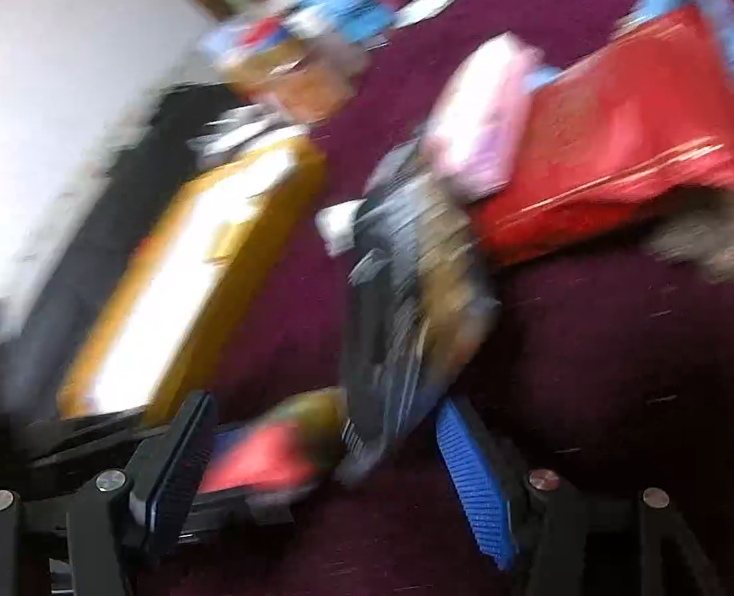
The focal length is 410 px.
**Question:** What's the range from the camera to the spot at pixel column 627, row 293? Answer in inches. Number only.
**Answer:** 5.5

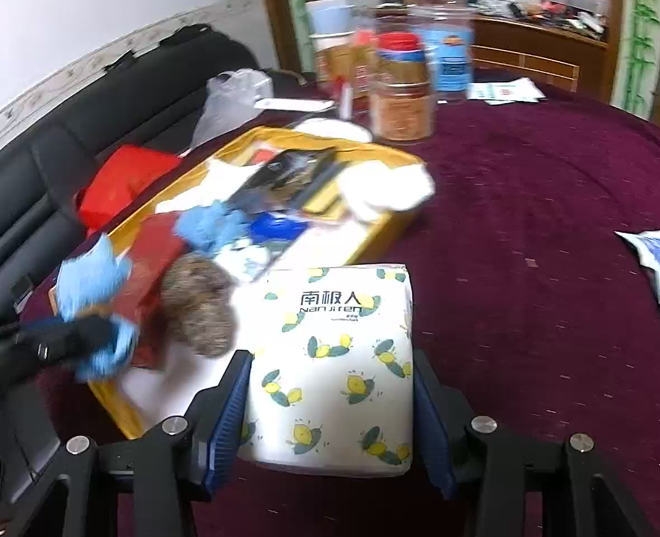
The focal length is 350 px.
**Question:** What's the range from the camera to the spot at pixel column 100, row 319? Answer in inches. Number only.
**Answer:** 5.6

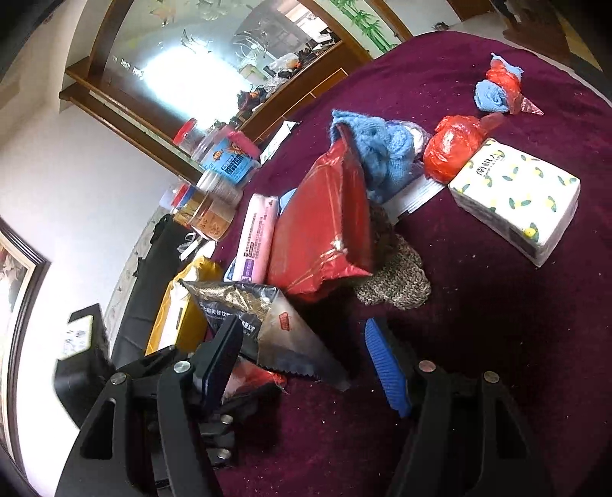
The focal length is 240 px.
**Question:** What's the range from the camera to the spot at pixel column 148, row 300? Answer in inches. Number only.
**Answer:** 46.1

